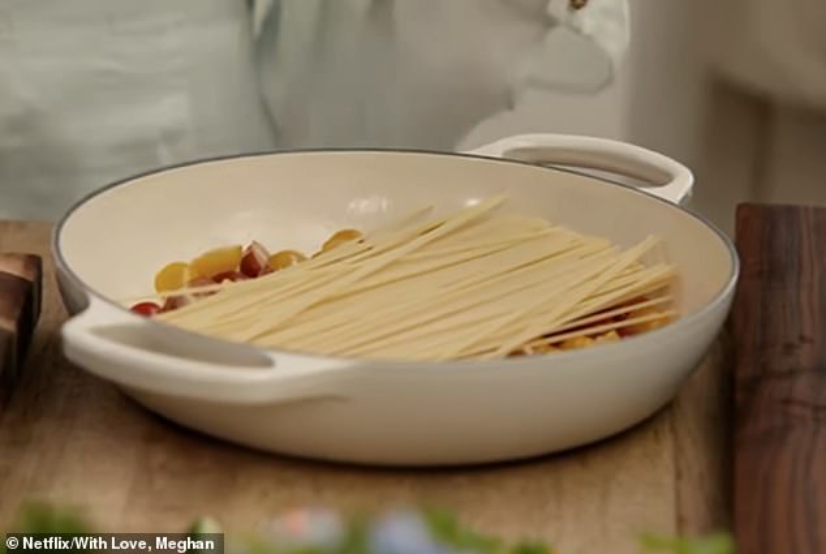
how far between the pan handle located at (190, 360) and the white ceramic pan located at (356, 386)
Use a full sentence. The distance separating the pan handle located at (190, 360) and the white ceramic pan located at (356, 386) is roughly 7.4 centimeters.
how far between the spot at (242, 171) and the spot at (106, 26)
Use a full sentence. The distance separating the spot at (242, 171) and the spot at (106, 26) is roughly 25.8 centimeters.
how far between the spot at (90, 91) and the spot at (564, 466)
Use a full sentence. The distance separating the spot at (90, 91) and the spot at (564, 466) is roughly 53.6 centimeters.
